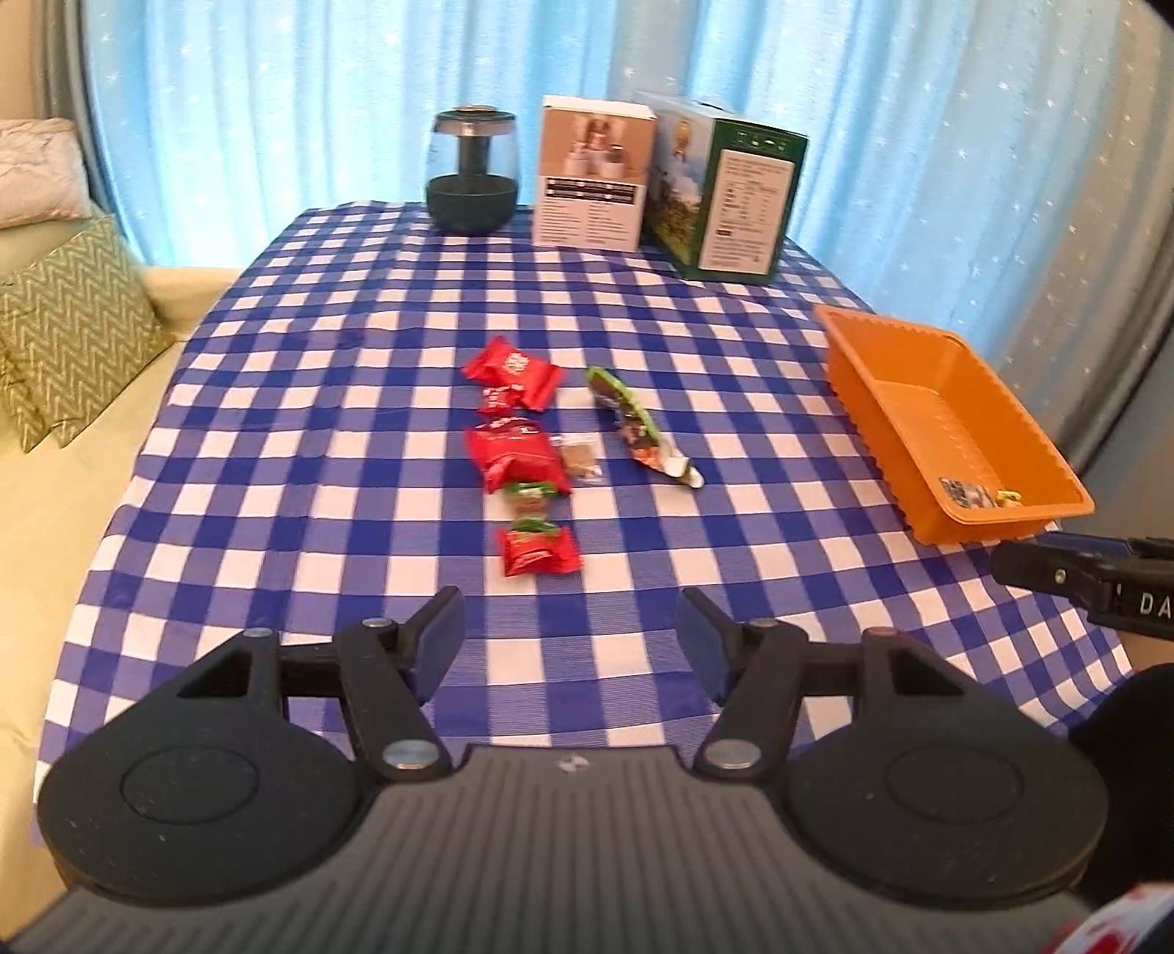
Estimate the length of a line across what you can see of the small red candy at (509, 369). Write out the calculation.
True size ≈ 6.7 cm
Edges: (479, 354), (554, 392)
Size in the image = √((554 - 479)² + (392 - 354)²) = 84 px
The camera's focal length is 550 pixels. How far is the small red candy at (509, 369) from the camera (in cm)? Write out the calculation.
Depth = focal length · true size / size in the image = 550 · 6.7 / 84 = 43.9 cm
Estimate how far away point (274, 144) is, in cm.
83.9
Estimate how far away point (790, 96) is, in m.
0.683
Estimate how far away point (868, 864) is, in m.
0.038
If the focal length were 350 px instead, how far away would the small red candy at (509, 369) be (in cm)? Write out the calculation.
Depth = focal length · true size / size in the image = 350 · 6.7 / 84 = 27.9 cm
